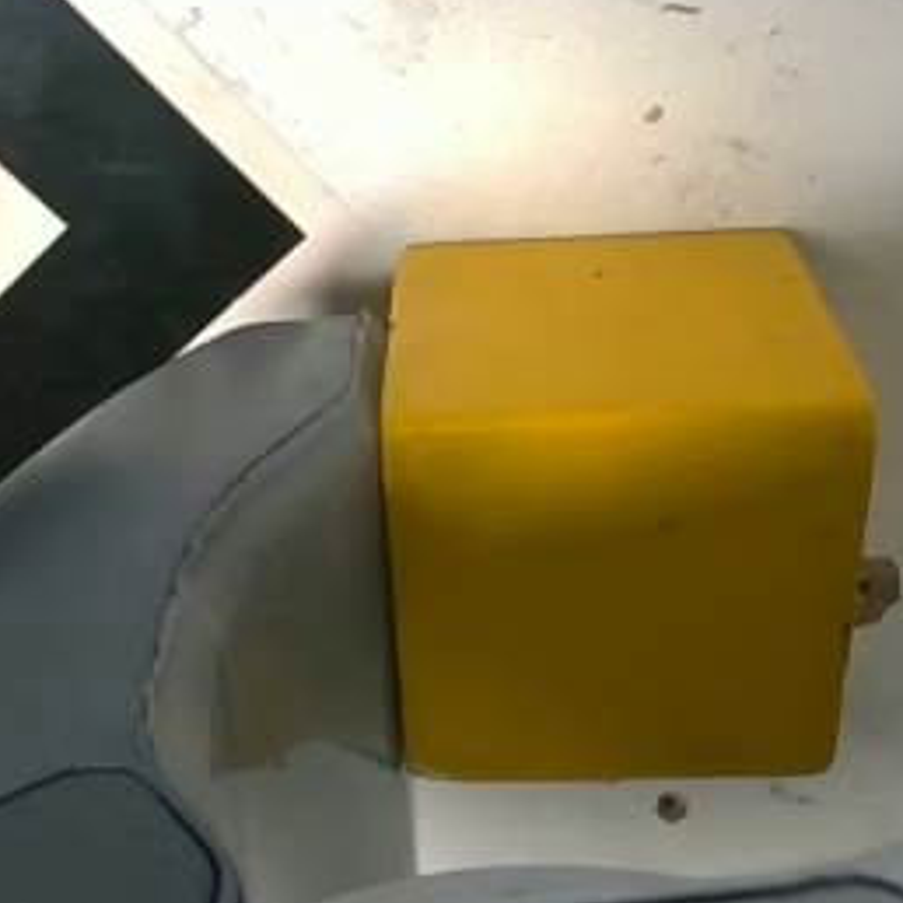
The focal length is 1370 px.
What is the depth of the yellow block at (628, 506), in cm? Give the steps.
Physical size ~ 3.7 cm
Endpoints: (388, 512), (864, 501)
Size in the image = sqrt((864 - 388)**2 + (512 - 501)**2) = 476 px
Depth = focal length * physical size / size in the image = 1370 * 3.7 / 476 = 10.6 cm
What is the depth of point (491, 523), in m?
0.11
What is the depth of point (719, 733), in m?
0.12
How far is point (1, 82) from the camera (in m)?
0.14
